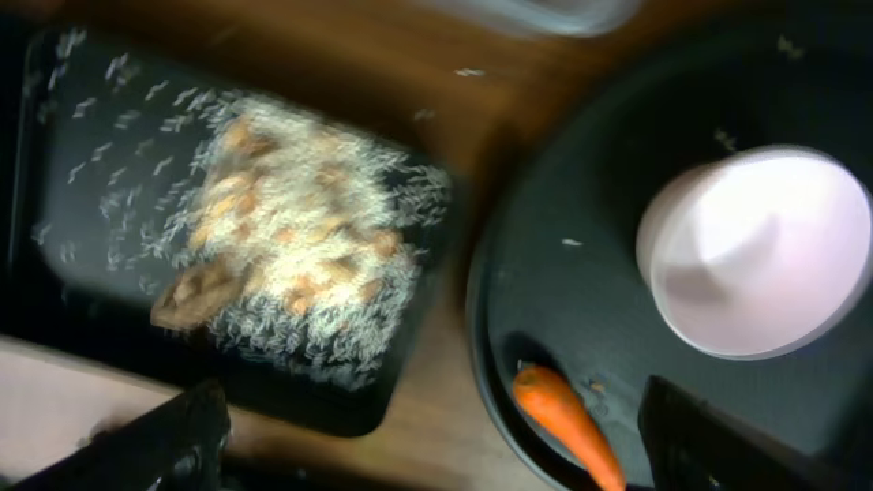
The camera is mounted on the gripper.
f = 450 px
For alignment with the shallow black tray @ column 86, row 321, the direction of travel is left.
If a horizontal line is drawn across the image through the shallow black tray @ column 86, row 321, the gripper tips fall below it.
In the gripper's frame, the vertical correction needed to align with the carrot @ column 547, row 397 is 15 cm down.
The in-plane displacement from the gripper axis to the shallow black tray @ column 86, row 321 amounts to 23 cm to the left and 10 cm down.
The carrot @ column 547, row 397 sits 22 cm from the gripper's fingertips.
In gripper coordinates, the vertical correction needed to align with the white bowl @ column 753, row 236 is 5 cm down.
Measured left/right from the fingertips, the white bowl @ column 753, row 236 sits 20 cm to the right.
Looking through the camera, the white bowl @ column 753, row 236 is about 28 cm away.
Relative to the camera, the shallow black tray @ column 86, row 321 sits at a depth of 29 cm.
